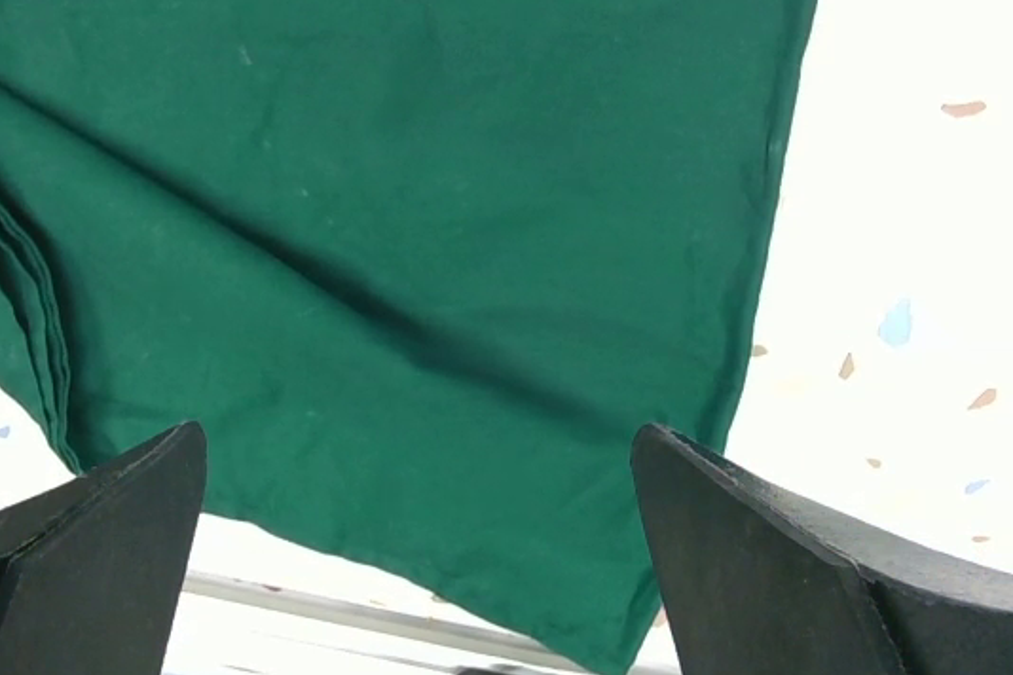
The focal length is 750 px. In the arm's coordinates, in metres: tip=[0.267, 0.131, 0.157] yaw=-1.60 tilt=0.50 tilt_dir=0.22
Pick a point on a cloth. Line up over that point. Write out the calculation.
Cloth: pixel (378, 181)
Where the gripper would land: (470, 251)
Error right in the image ≈ -0.034 m
Error up in the image ≈ 0.025 m
Image right, in the arm's axes = (cos(yaw), sin(yaw)) = (cos(-1.60), sin(-1.60)) = (-0.029, -1.000)
Image up, in the arm's axes = (-sin(yaw), cos(yaw)) = (1.000, -0.029)
Move = error right × image right + error up × image up = -0.034 × (-0.029, -1.000) + 0.025 × (1.000, -0.029) = (0.026, 0.033) m
New position = tip + move = (0.267, 0.131) + (0.026, 0.033) = (0.293, 0.164) m
Distance to move = √(0.026² + 0.033²) = 0.042 m
Already lined up (within 0.02 m)? 0.042 ≥ 0.02, so no
